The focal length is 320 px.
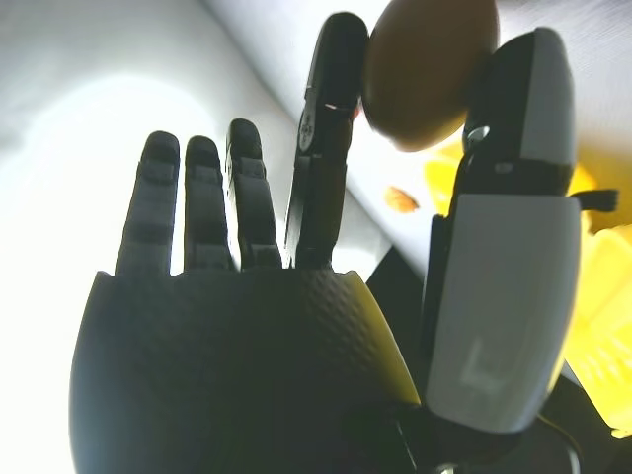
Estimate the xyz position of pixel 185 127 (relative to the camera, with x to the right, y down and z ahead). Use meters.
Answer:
(-0.156, -0.138, 0.361)

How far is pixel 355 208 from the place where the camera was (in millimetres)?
526

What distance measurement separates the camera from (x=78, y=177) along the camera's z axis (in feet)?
1.077

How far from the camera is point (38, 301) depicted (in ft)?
1.120

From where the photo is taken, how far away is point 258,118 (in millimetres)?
401

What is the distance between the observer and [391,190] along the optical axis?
1.090 ft

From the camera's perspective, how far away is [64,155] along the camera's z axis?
0.320 metres

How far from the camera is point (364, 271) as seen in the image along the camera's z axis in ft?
1.987

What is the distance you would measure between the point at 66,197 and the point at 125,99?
0.410ft

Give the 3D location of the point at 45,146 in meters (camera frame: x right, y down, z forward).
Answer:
(-0.285, -0.104, 0.313)

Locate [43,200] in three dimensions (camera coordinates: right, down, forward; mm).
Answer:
(-295, -48, 323)

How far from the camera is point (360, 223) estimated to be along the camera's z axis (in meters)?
0.546

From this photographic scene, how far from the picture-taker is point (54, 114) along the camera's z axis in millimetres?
309
